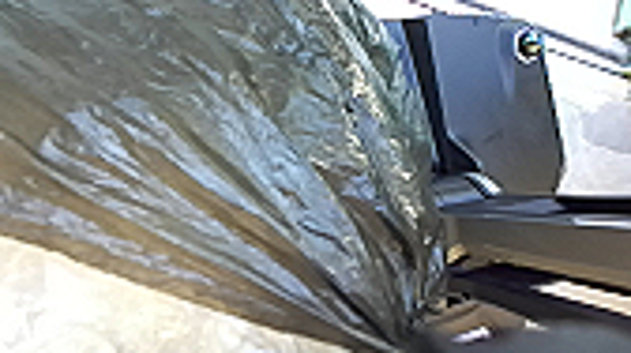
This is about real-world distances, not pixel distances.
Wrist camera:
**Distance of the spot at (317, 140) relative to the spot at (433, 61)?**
42.3 centimetres.

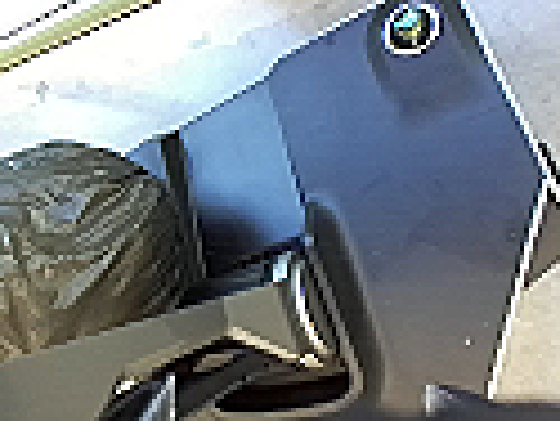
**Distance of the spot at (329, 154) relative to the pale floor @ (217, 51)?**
47.9 centimetres.

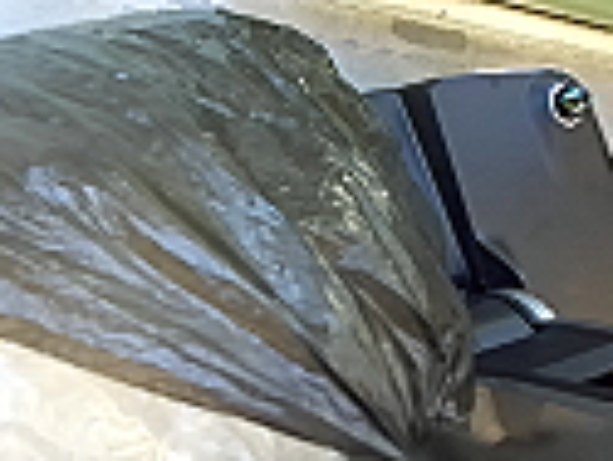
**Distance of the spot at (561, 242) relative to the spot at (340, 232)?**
46.2 centimetres.

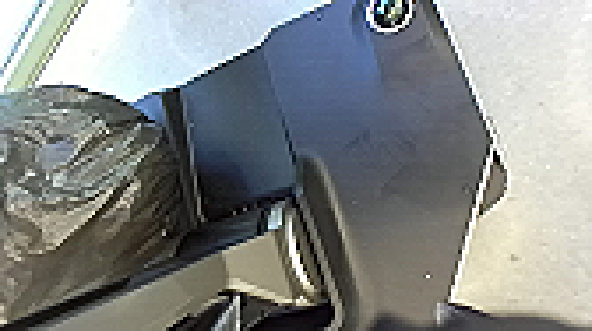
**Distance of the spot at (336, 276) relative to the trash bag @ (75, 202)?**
28.7 centimetres.

